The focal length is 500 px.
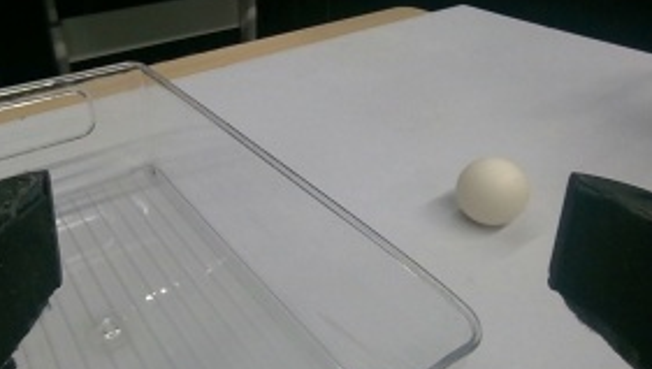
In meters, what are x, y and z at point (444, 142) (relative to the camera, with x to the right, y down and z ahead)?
(0.089, -0.033, 0.400)

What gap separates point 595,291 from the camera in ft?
0.244

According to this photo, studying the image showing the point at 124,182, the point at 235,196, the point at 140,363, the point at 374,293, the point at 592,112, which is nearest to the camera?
the point at 374,293

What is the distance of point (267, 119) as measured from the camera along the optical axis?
41.1 cm

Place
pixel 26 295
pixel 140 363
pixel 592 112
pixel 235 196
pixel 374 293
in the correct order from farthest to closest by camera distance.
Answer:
pixel 592 112 → pixel 235 196 → pixel 140 363 → pixel 374 293 → pixel 26 295

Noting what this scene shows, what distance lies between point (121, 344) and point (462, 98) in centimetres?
35.9

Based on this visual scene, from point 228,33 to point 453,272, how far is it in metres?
1.949

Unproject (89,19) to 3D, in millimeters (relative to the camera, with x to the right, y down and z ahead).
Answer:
(-802, -560, 1587)

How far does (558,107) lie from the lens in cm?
46.5

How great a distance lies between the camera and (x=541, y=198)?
349 millimetres

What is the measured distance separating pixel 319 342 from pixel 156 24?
5.814ft

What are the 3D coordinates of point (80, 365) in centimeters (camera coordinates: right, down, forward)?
(-10.8, 8.0, 21.3)

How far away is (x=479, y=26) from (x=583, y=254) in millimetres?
623

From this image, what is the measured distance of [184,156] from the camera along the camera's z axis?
300mm

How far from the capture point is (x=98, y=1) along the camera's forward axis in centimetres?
161.7

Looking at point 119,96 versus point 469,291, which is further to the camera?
point 119,96

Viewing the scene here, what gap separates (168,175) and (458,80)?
30.4 cm

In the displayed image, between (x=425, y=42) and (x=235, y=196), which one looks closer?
(x=235, y=196)

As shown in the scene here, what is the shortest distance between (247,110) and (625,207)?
1.221 feet

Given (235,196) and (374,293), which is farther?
(235,196)

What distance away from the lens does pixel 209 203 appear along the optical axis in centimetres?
29.9

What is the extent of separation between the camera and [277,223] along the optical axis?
236mm

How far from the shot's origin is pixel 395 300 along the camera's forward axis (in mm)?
184
